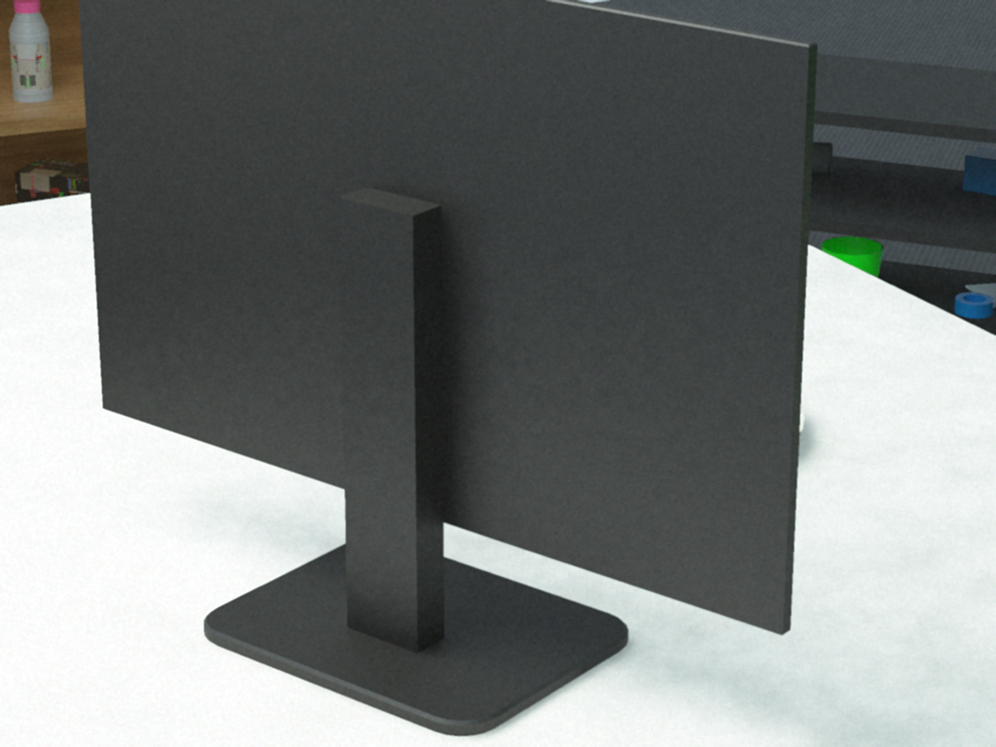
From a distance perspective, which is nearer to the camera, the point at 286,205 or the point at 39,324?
the point at 286,205

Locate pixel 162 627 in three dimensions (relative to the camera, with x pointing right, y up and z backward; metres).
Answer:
(-0.204, -0.155, -1.598)

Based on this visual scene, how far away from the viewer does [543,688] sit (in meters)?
1.508

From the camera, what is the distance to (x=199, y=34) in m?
1.549

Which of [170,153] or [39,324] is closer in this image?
[170,153]

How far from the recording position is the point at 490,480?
4.936ft

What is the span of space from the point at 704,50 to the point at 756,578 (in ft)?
0.936

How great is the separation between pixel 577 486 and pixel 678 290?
145 millimetres

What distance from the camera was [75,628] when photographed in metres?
1.597

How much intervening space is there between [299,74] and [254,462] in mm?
408

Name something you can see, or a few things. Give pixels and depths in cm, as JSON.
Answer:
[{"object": "monitor", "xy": [464, 312], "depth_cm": 148.0}]

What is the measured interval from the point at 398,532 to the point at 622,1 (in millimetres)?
5808

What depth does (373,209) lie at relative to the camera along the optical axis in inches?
57.65

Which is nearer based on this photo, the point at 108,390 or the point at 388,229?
the point at 388,229

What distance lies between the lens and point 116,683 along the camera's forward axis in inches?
60.28

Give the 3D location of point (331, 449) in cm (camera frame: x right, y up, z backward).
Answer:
(-10.0, -4.6, -158.0)

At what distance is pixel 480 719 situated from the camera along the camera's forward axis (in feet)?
4.826

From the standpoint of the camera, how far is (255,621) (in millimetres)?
1584
